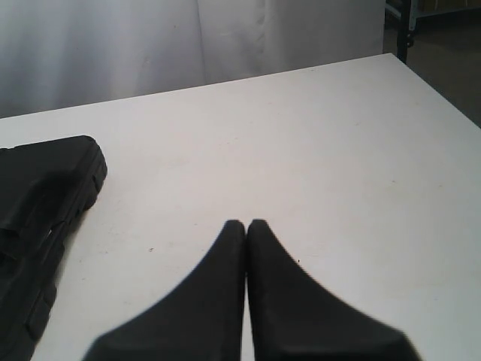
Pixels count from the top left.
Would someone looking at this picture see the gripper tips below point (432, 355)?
No.
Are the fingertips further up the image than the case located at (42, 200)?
No.
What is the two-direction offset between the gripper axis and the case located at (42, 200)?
It's 207 mm left and 100 mm down in the gripper's frame.
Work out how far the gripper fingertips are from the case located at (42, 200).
The gap is 347 mm.
